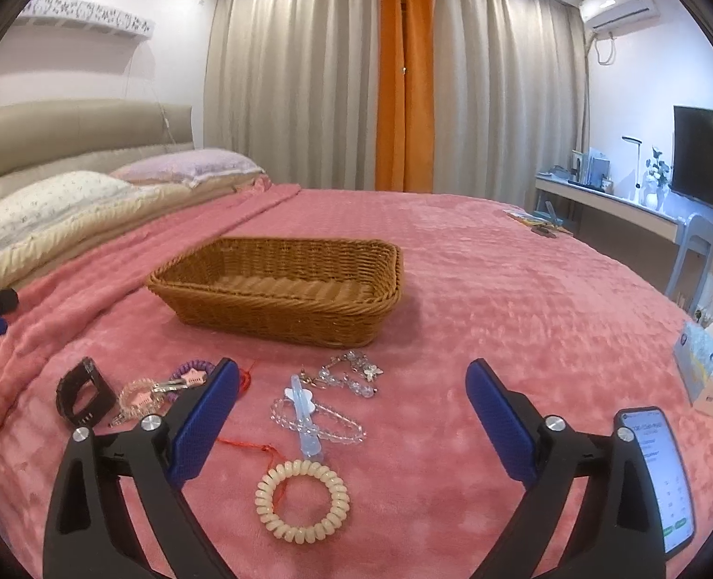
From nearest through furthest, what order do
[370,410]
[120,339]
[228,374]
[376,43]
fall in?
[228,374], [370,410], [120,339], [376,43]

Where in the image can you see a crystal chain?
(352,372)

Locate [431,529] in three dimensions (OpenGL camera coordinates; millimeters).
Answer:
(42, -134, -116)

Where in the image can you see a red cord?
[249, 445]

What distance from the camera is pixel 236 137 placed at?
6.186 feet

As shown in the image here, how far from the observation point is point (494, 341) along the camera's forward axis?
27.9cm

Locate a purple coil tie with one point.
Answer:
(192, 364)

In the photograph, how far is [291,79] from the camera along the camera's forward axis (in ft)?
5.448

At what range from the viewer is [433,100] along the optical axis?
1.715 metres

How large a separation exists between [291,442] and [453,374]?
148 mm

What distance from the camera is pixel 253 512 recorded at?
122 millimetres

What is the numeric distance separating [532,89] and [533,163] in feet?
2.028

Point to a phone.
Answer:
[657, 473]

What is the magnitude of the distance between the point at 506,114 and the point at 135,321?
7.782 feet

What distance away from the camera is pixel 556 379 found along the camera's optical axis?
219 mm

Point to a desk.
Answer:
(605, 206)

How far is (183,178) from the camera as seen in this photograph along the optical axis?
2.579 ft

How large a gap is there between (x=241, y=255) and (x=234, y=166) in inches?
37.49

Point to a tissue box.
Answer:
(704, 361)

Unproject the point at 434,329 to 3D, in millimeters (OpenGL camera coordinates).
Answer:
(84, -43, -303)

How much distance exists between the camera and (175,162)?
0.818 metres

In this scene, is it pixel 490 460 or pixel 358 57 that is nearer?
pixel 490 460

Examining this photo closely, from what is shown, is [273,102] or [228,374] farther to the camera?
[273,102]
